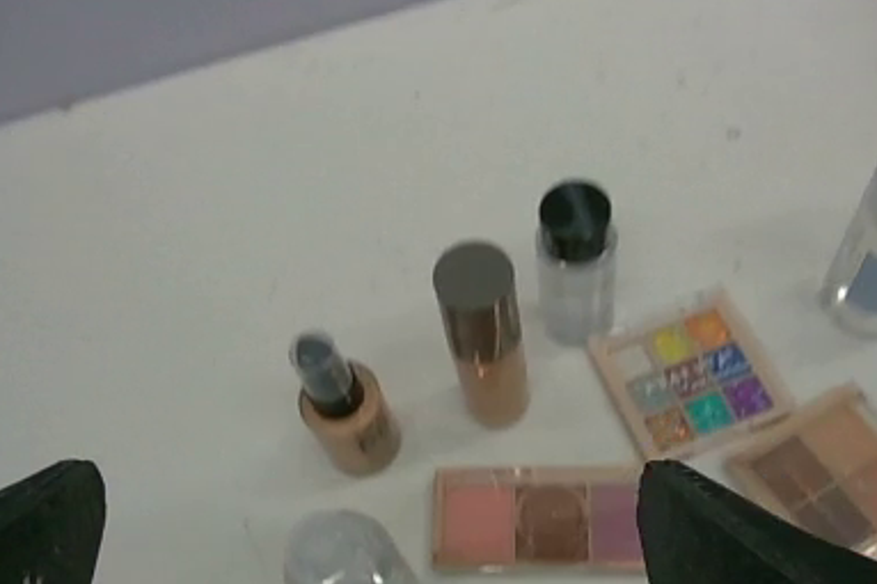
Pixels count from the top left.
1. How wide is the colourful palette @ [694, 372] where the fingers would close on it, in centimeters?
7.3
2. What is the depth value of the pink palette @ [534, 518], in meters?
0.394
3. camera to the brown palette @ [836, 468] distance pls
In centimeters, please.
38.1
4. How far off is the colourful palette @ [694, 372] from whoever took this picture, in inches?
16.2
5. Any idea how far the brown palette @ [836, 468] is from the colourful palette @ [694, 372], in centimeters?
7.3
